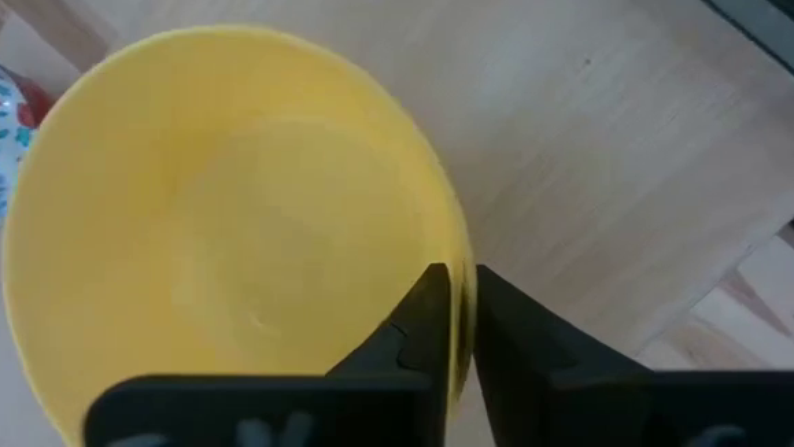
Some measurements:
Distance of the speckled bowl @ (11, 104) from the gripper fingertips? No need to be exact.

38 cm

How far the fingers are from the yellow bowl @ (235, 220)? No need to be exact.

8 cm

